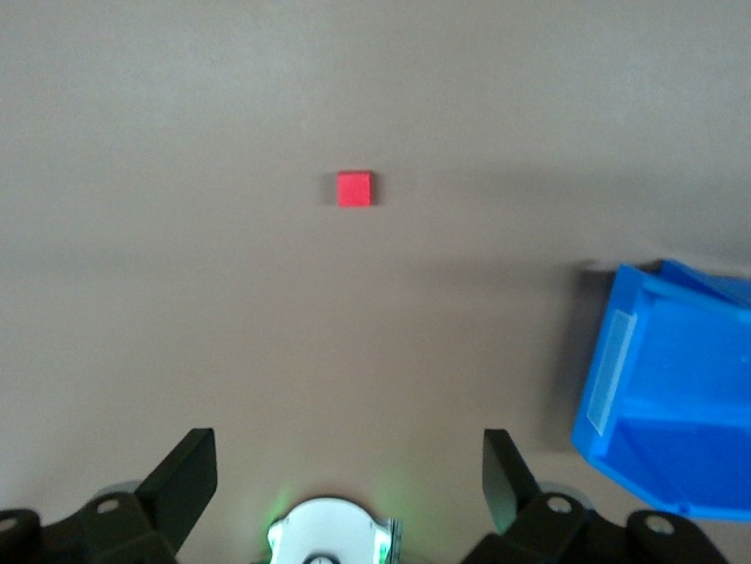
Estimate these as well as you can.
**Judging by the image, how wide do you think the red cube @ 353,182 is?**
0.036 metres

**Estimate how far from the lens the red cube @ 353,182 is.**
0.485 metres

